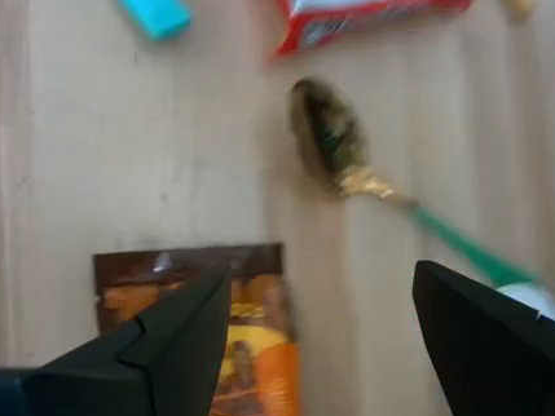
the orange snack packet at 276,372 depth value:
6.6 inches.
depth at the spot at pixel 506,410:
2.7 inches.
how much farther the spot at pixel 280,315 is than the spot at pixel 202,381:
3.8 inches.
